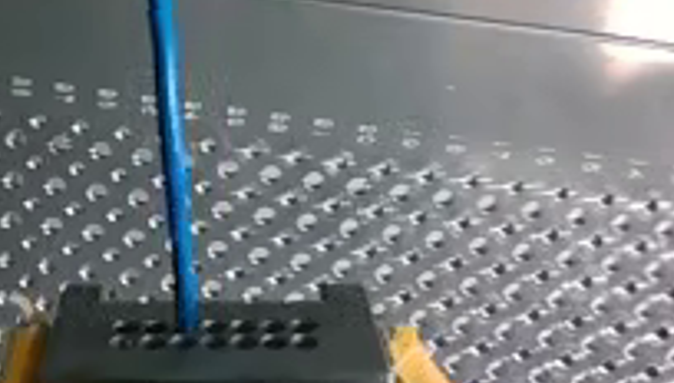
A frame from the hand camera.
Question: Let me know the depth of the spot at pixel <51, 229>. Answer in a sentence.
Answer: The camera's distance to the spot at pixel <51, 229> comes out to 18.2 inches.

Question: Give the depth of the spot at pixel <404, 285> relative to the camera. Answer in a sentence.
Answer: The camera is separated from the spot at pixel <404, 285> by 18.8 inches.

Question: Can you tell how far the spot at pixel <563, 31> is from the camera? Answer in a sentence.
Answer: The distance from the camera to the spot at pixel <563, 31> is 17.8 inches.

